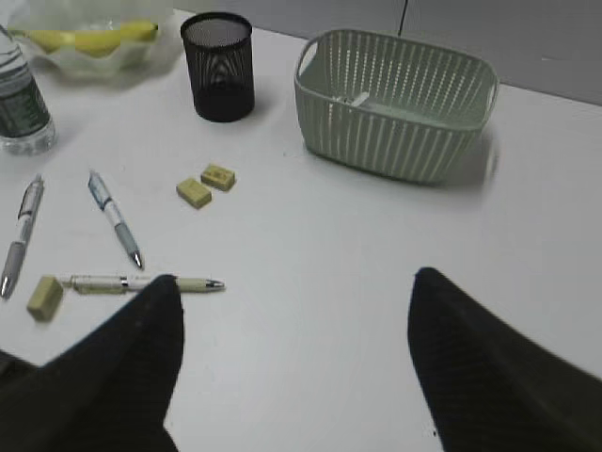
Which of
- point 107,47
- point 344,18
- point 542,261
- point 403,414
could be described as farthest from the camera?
point 344,18

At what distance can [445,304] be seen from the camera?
98 mm

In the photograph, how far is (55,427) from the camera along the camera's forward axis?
0.061m

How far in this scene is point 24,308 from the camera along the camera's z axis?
407 millimetres

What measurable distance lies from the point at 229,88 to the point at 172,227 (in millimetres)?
188

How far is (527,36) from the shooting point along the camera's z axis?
23.73 inches

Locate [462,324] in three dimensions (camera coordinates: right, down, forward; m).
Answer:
(0.031, 0.023, 0.091)

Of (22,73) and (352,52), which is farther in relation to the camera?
(352,52)

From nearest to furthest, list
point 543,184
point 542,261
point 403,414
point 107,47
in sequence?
1. point 403,414
2. point 542,261
3. point 543,184
4. point 107,47

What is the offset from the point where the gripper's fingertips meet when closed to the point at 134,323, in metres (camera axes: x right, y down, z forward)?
(-0.032, -0.003, -0.030)

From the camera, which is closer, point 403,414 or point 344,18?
point 403,414

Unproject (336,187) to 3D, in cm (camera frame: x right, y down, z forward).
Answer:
(3.7, -2.3, 51.3)

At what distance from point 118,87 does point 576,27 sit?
1.927 feet

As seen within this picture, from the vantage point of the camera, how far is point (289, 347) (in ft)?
1.282

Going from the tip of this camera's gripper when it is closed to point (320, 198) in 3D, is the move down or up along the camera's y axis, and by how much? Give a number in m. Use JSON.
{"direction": "up", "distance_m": 0.036}

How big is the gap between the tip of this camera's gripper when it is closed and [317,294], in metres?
0.308

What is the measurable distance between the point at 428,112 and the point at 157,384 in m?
0.551

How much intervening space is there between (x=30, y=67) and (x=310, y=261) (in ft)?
1.608

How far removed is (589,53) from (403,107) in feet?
0.794

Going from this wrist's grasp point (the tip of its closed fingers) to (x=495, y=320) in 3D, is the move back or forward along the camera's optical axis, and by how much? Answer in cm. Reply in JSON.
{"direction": "back", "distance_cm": 2.8}

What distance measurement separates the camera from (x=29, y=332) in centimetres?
39.3

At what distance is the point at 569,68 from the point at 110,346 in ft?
2.243

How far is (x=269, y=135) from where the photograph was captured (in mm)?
567

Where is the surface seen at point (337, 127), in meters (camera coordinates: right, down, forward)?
(0.036, -0.086, 0.491)

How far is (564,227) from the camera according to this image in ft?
1.593

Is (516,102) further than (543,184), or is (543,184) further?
(516,102)

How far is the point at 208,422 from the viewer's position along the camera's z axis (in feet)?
1.153
